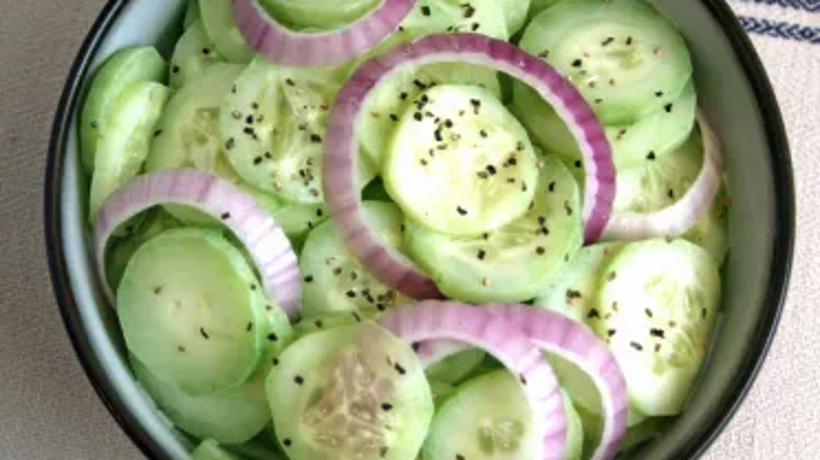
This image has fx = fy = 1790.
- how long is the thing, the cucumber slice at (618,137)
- 4.2 centimetres
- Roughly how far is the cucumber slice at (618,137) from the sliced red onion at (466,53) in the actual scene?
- 4.3 centimetres
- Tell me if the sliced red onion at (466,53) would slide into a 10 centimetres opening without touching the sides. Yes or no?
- Yes
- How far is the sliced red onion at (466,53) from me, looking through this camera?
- 42.4 centimetres
